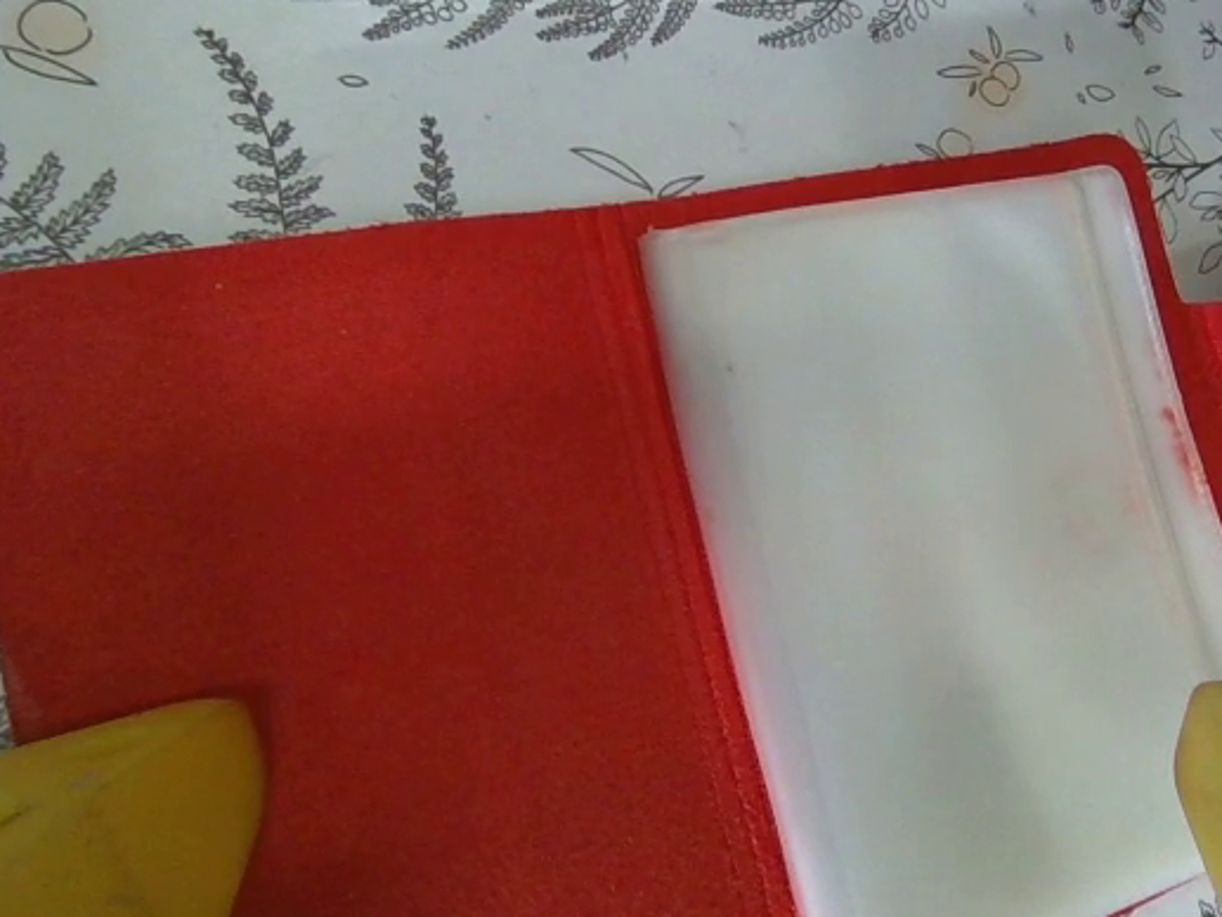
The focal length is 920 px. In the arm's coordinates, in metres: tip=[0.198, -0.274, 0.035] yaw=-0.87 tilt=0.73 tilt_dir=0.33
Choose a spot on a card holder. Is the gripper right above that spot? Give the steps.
Card holder: pixel (362, 542)
Spot straight below the gripper: (668, 717)
Gap right in the image ≈ -0.036 m
Gap up in the image ≈ 0.020 m
Image right, in the arm's axes = (cos(yaw), sin(yaw)) = (cos(-0.87), sin(-0.87)) = (0.645, -0.764)
Image up, in the arm's axes = (-sin(yaw), cos(yaw)) = (0.764, 0.645)
Move = gap right · image right + gap up · image up = -0.036 · (0.645, -0.764) + 0.020 · (0.764, 0.645) = (-0.008, 0.040) m
Goal = tip + move = (0.198, -0.274) + (-0.008, 0.040) = (0.190, -0.234) m
Distance to move = √((-0.008)² + 0.040²) = 0.041 m
Lined up (within 0.02 m)? 0.041 ≥ 0.02, so no
